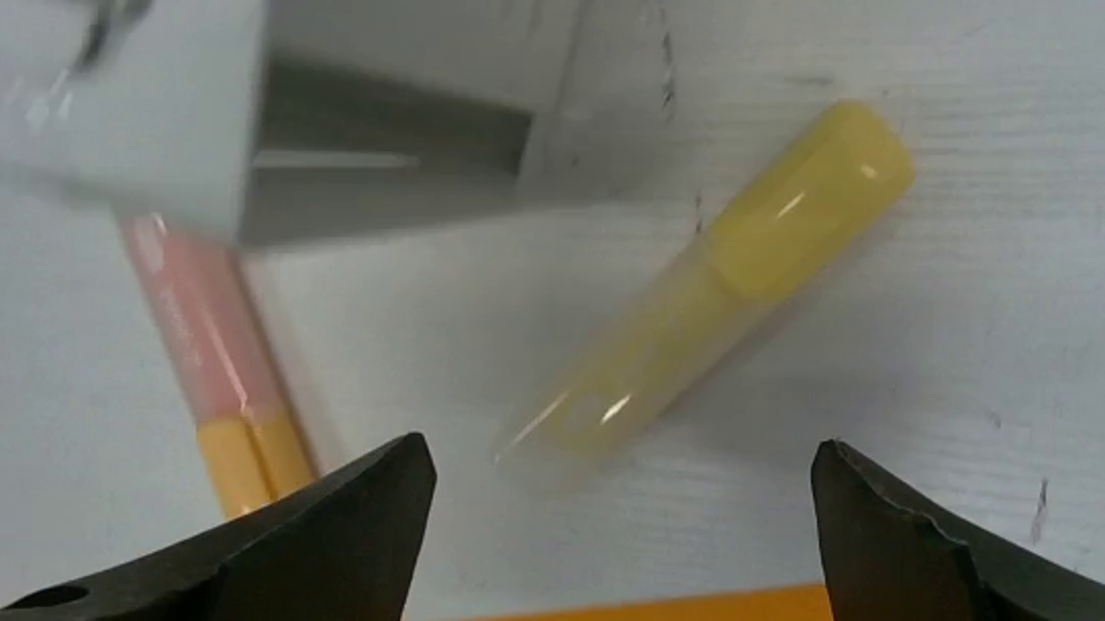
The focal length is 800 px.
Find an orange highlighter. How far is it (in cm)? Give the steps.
Position in the image: (252, 446)
Edge pixels: (175, 371), (264, 339)
Apparent span = √((264 - 175)² + (371 - 339)²) = 95 px
True span ≈ 2.4 cm
Distance from the camera = focal length · true span / apparent span = 800 · 2.4 / 95 = 20.2 cm
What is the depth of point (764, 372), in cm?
19.0
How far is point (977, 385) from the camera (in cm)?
18.2
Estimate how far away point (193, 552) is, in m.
0.091
